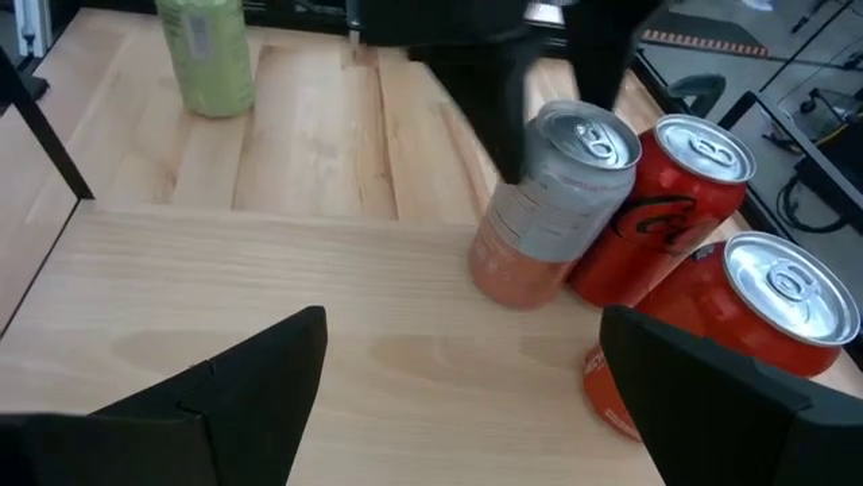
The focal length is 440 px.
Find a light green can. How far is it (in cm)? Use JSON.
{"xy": [202, 22], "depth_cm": 35.2}
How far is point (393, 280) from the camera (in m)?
0.300
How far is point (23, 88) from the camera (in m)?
0.225
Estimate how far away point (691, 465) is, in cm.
7.6
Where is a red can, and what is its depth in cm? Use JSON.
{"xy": [750, 294], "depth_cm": 17.1}
